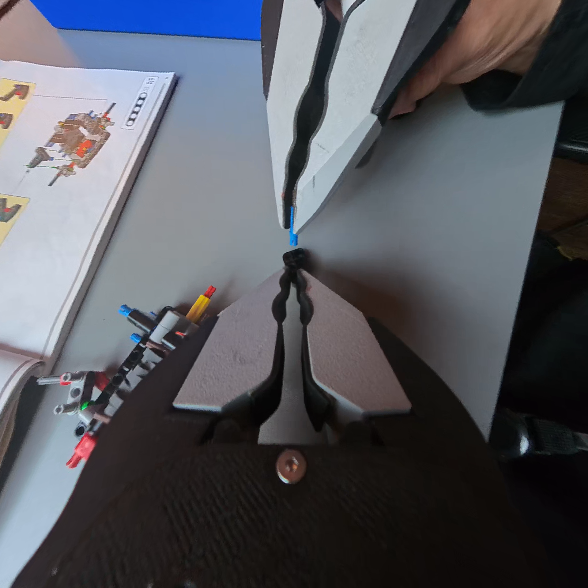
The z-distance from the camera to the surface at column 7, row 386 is 6 in.
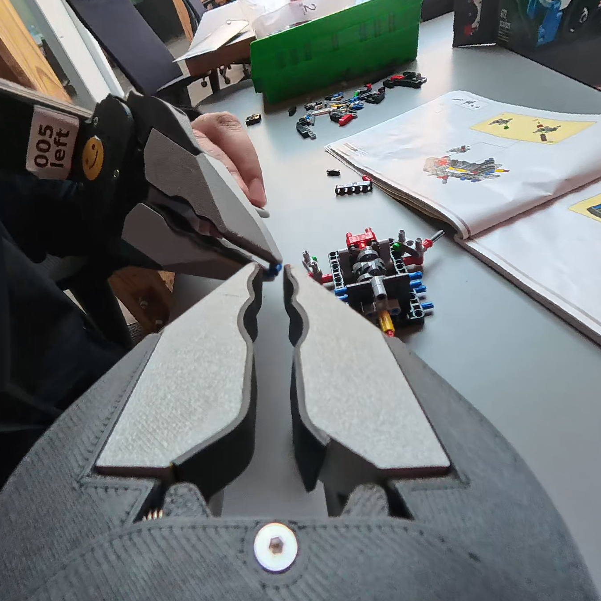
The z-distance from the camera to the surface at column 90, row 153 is 8 in.
